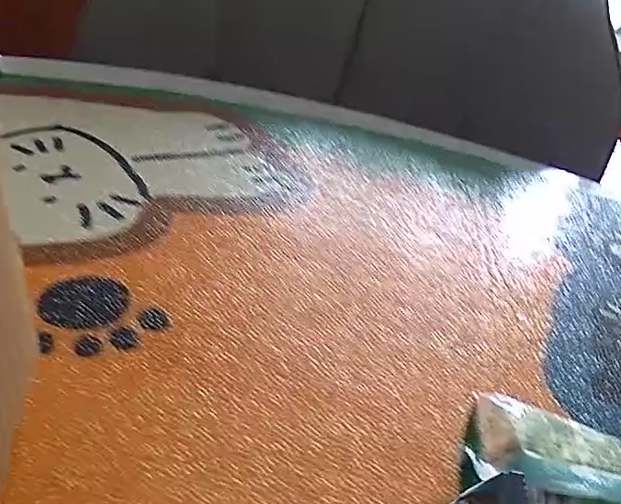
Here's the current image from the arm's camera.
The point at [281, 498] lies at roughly 19.9 cm from the camera.
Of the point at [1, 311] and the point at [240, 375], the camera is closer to the point at [1, 311].
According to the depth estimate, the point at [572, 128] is 55.1 cm from the camera.
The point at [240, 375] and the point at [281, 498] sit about 5.2 cm from each other.
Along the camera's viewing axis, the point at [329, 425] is 22.6 cm out.
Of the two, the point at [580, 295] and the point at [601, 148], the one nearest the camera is the point at [580, 295].
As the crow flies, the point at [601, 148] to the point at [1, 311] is 50.8 cm.
